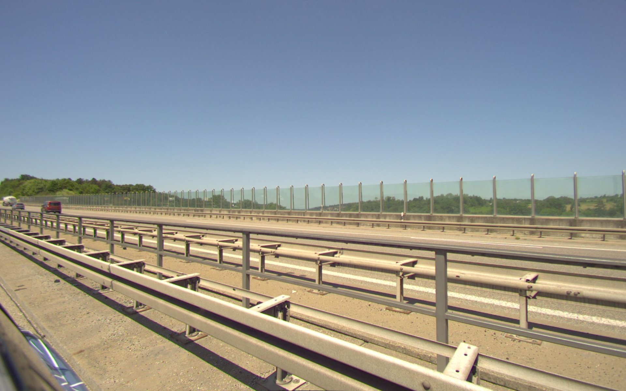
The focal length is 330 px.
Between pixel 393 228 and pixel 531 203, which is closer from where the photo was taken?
pixel 531 203

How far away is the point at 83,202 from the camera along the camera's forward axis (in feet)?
257

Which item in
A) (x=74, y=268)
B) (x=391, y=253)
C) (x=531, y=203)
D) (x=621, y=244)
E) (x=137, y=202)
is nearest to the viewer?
(x=74, y=268)

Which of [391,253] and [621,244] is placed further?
[621,244]

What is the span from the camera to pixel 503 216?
20.3 m

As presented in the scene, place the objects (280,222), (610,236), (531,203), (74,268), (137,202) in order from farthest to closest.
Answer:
(137,202), (280,222), (531,203), (610,236), (74,268)

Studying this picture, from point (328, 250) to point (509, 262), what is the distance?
550cm

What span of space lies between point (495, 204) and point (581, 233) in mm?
4546

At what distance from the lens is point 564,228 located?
56.4 feet

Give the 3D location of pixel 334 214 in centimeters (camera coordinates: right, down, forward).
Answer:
(233, 170, 2865)

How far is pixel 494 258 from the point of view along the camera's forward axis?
33.3ft

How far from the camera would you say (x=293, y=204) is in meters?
32.0

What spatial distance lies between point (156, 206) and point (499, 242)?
160 ft

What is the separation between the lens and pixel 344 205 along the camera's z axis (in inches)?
1123

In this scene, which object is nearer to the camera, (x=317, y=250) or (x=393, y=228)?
(x=317, y=250)

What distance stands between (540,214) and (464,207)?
13.5 ft

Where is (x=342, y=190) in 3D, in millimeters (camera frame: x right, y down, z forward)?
(2992, -301, 28280)

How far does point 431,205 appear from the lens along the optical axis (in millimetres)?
23063

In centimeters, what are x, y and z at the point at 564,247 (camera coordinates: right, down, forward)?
(1155, 230, 1465)

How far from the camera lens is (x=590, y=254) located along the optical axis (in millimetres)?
11605

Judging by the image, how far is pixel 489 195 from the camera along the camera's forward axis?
68.1ft

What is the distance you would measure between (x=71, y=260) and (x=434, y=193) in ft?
72.1

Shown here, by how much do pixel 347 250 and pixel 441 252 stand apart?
129 inches
